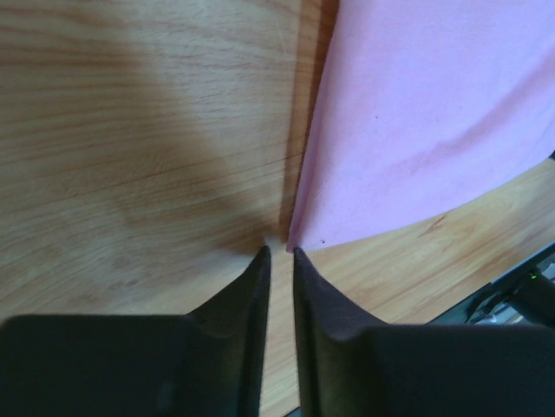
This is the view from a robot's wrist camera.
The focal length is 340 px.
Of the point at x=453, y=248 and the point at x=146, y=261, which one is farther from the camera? point at x=453, y=248
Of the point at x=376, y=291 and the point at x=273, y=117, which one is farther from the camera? point at x=376, y=291
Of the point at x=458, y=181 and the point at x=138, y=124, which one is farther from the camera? point at x=458, y=181
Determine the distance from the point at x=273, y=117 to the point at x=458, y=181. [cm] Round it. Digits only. 13
